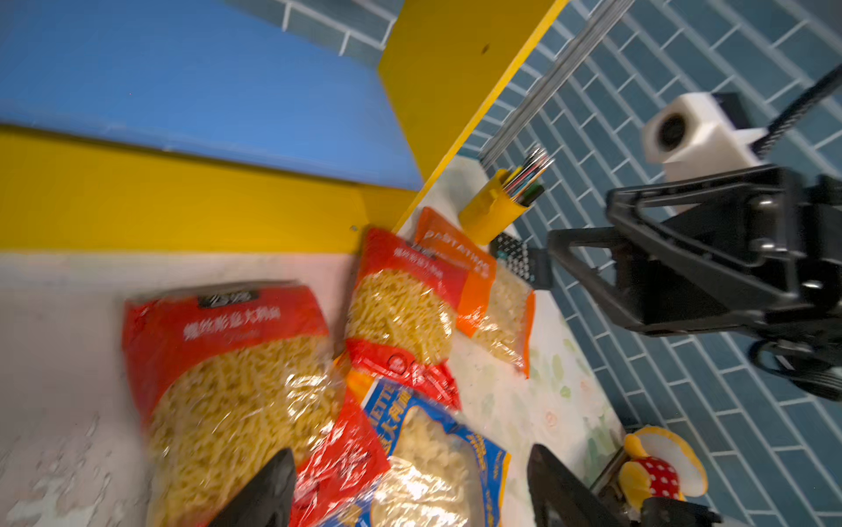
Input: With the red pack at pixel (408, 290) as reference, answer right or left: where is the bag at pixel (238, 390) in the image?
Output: left
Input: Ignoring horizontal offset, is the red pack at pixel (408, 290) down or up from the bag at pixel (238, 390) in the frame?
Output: up
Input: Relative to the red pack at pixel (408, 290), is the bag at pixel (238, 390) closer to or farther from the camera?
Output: closer
